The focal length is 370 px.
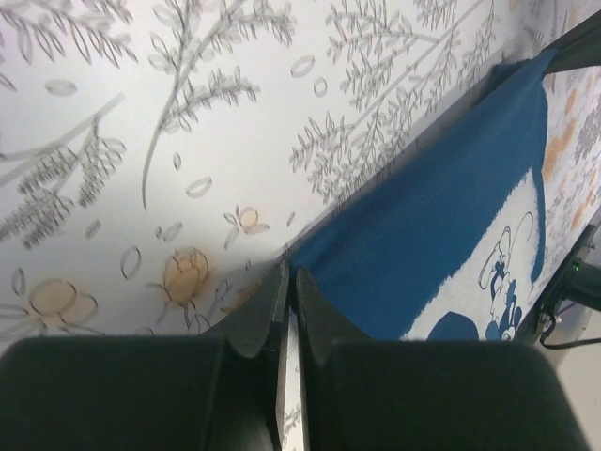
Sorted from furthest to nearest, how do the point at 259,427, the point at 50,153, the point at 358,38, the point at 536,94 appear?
the point at 536,94 → the point at 358,38 → the point at 50,153 → the point at 259,427

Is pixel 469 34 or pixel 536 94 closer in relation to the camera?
pixel 469 34

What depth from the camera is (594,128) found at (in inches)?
16.18

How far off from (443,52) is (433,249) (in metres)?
0.099

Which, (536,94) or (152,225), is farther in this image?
(536,94)

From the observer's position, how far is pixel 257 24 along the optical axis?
11.2cm

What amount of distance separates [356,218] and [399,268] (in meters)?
0.038

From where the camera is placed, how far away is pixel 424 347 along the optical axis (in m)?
0.033

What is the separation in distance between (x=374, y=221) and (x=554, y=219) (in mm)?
369

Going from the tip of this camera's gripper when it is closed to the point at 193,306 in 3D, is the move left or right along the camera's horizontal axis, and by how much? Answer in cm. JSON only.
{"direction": "left", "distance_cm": 3.4}

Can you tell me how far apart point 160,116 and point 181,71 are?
1.4cm

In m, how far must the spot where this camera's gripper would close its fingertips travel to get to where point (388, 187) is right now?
0.064

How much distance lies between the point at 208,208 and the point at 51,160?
46mm

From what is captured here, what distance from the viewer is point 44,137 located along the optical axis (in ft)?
0.283

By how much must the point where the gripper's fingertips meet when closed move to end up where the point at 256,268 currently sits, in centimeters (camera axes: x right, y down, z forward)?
(-1.3, -0.3, -0.6)

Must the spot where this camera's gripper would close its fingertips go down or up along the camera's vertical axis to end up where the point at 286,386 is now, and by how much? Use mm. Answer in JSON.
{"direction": "down", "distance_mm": 26}

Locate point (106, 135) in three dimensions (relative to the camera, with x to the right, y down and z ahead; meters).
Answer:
(-0.048, -0.024, 0.095)

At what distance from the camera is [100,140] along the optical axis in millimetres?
94

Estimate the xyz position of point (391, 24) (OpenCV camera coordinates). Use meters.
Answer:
(0.040, -0.083, 0.149)

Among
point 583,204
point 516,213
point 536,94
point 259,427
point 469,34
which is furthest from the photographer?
point 583,204

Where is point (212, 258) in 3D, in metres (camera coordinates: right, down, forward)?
(-0.028, 0.010, 0.128)

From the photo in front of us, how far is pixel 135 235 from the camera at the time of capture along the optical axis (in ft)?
0.355

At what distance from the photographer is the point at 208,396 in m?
0.031

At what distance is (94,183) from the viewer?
0.097 meters

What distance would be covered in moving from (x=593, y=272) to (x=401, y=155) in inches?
20.54

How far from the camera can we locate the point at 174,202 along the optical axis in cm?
11.3
